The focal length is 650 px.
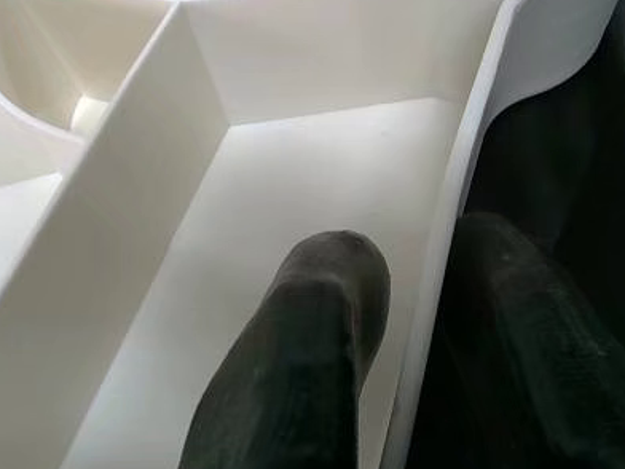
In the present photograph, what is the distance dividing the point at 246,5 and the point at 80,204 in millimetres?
52

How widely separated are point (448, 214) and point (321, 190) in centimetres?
6.0

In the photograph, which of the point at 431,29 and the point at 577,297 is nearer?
the point at 577,297

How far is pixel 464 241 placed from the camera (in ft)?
0.280

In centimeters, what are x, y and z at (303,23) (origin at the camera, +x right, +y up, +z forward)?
(-0.2, 4.2, 12.7)

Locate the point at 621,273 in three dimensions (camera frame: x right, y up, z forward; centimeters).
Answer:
(5.2, -0.7, 10.6)

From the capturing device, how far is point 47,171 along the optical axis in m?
0.154

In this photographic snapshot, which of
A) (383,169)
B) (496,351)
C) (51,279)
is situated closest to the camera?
(496,351)

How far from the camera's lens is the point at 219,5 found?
13.4 cm

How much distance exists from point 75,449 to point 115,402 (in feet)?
0.034

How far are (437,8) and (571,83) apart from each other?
3.8 cm

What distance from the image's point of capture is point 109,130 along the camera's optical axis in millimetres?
123

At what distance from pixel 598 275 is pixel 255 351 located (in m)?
0.069

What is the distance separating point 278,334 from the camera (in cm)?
6.6

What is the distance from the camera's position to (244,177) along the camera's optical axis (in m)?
0.152

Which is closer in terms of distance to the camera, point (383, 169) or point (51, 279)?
point (51, 279)

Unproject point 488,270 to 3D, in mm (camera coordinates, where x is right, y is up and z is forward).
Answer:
(21, -4, 74)

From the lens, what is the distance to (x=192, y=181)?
150 millimetres

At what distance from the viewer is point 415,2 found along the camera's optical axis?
0.110 metres

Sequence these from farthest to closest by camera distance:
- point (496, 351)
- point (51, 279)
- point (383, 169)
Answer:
point (383, 169) > point (51, 279) > point (496, 351)

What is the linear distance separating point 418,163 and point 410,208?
1.1 cm

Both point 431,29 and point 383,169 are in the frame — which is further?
point 383,169

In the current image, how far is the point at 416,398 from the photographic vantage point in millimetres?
76
